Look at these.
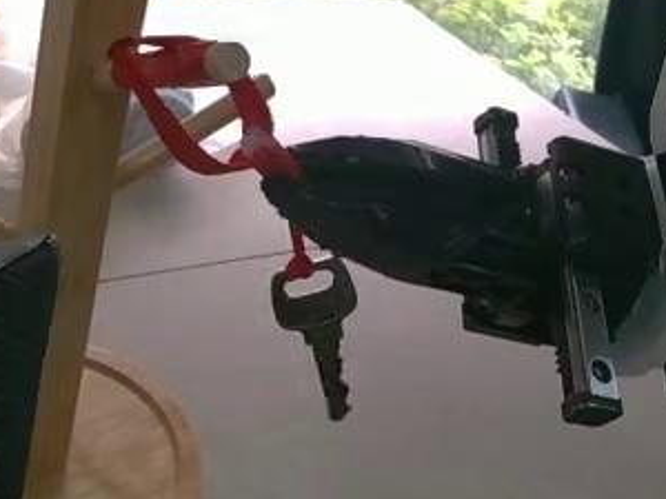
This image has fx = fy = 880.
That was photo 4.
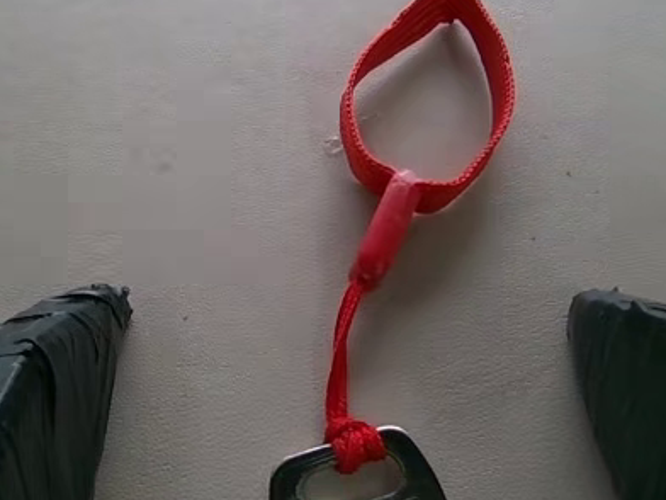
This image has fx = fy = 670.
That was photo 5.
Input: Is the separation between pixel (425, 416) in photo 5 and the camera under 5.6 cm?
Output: No.
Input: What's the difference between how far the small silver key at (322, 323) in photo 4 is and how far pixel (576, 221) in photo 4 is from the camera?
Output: Roughly 3.7 cm.
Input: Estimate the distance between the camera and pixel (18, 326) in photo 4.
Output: Roughly 8.6 cm.
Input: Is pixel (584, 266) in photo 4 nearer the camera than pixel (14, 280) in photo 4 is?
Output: No.
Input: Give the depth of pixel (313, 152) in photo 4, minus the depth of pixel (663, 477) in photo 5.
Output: 15.3 cm.
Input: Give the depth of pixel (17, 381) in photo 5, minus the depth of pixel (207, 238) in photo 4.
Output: -42.1 cm.
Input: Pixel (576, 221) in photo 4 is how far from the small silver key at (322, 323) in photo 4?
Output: Roughly 8.2 cm.
